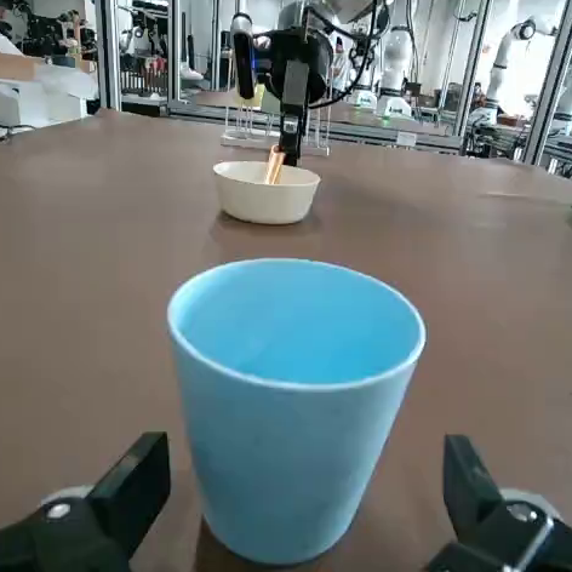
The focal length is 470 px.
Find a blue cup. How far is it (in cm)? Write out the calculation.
Position in the image: (296, 353)
Edges: (285, 260), (333, 543)
Span in the image = √((333 − 285)² + (543 − 260)²) = 287 px
Actual span ≈ 10.0 cm
Depth = focal length × actual span / span in the image = 470 × 10.0 / 287 = 16.4 cm
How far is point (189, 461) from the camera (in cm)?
19.3
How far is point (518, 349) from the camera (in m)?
0.32
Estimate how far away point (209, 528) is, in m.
0.17
